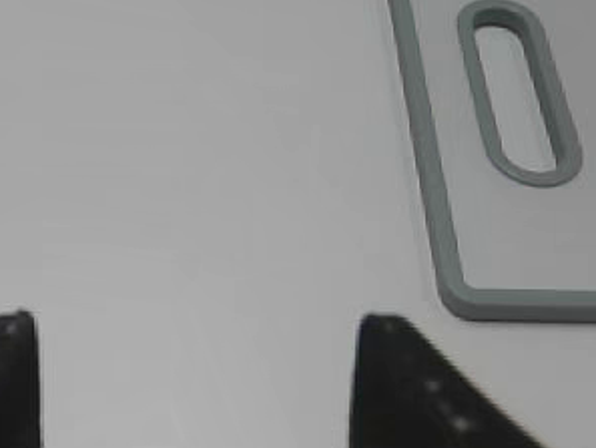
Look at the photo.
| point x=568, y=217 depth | 41.8 centimeters |
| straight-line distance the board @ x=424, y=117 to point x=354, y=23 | 7.0 centimeters |
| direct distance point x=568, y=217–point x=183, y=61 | 18.3 centimeters |
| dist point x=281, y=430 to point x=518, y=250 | 12.1 centimeters |
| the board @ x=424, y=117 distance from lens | 44.2 centimeters |
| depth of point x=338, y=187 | 42.4 centimeters |
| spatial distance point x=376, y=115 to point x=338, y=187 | 4.6 centimeters |
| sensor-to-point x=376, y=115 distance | 44.9 centimeters |
